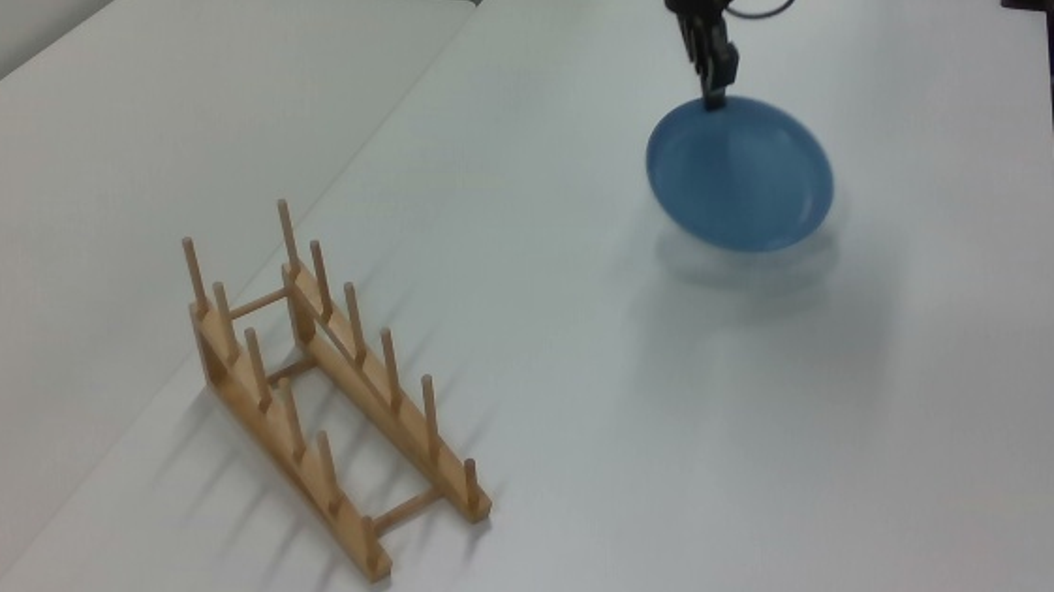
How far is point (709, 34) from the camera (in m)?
1.15
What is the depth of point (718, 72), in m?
1.17
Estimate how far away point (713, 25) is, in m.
1.15
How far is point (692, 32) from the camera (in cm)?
117.4
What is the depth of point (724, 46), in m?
1.15
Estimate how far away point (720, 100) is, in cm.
122.8
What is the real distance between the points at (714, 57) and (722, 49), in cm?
1.2
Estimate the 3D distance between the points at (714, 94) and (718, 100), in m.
0.01
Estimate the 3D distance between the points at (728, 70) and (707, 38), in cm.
4.0
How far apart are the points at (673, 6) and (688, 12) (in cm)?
1.8
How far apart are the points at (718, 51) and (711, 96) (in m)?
0.09
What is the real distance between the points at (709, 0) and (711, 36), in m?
0.04
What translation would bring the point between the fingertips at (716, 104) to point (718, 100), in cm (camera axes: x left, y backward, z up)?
0.2, 2.0, 0.1
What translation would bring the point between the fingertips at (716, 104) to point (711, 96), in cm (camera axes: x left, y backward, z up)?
1.0, 1.8, 0.6
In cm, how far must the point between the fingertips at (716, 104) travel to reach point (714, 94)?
2.9
